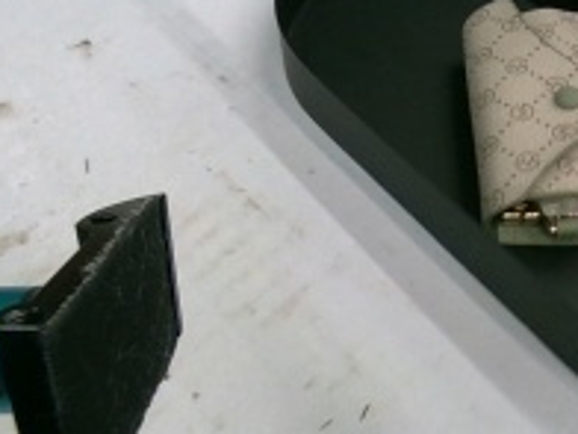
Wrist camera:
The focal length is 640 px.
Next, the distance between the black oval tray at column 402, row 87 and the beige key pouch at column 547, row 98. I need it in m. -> 0.071 metres
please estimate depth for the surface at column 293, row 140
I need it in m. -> 0.276 metres
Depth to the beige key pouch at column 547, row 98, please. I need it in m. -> 0.234 metres
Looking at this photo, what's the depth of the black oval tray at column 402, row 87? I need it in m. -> 0.288 metres
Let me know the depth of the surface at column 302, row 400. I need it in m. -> 0.208 metres
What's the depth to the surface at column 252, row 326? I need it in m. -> 0.225 metres
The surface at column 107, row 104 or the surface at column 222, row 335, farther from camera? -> The surface at column 107, row 104
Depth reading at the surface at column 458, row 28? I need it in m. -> 0.308 metres
